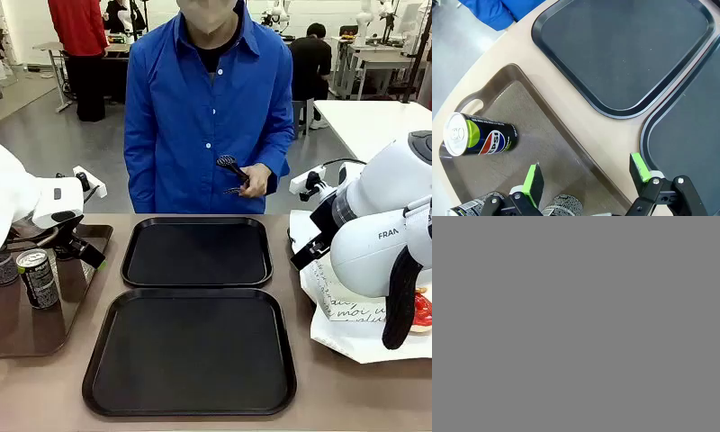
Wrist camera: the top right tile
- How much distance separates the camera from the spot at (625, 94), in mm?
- That's 241 millimeters.
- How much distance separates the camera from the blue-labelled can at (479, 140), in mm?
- That's 160 millimeters.
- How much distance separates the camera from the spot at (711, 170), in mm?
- That's 205 millimeters.
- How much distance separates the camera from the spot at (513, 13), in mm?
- That's 336 millimeters.
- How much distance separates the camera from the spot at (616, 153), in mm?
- That's 235 millimeters.
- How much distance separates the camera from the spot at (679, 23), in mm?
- That's 239 millimeters.
